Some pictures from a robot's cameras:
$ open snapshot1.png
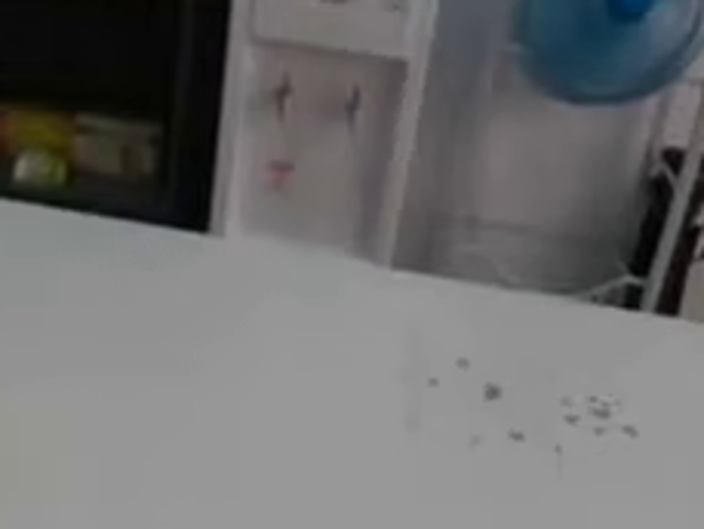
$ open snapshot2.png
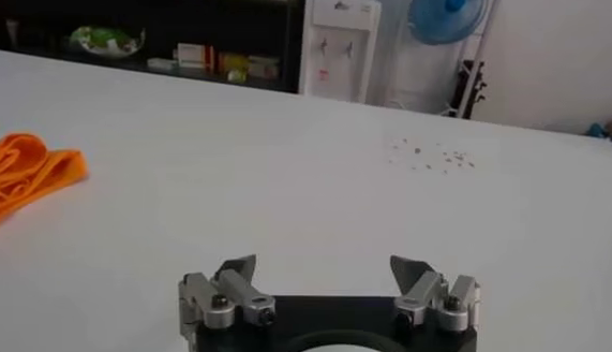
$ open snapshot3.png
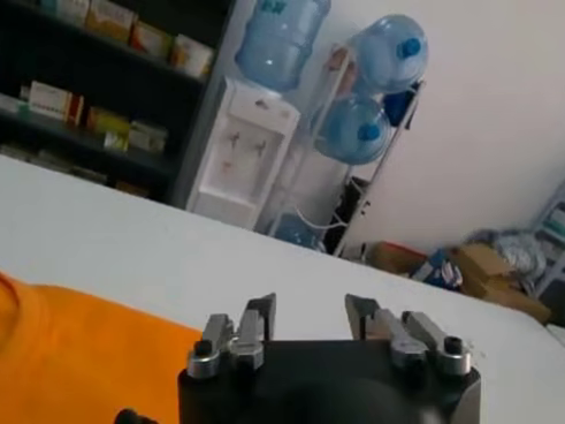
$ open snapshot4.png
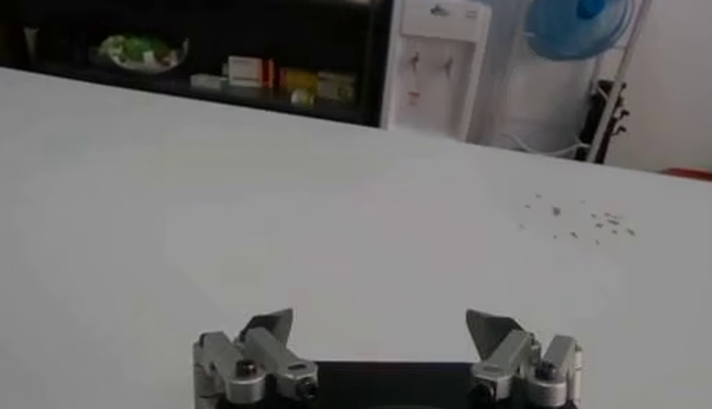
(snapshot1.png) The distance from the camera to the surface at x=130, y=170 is 184.4 cm.
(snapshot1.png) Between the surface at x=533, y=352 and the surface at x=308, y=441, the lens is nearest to the surface at x=308, y=441.
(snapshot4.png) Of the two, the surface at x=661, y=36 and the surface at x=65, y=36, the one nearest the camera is the surface at x=661, y=36.
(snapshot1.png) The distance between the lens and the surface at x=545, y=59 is 152.6 cm.
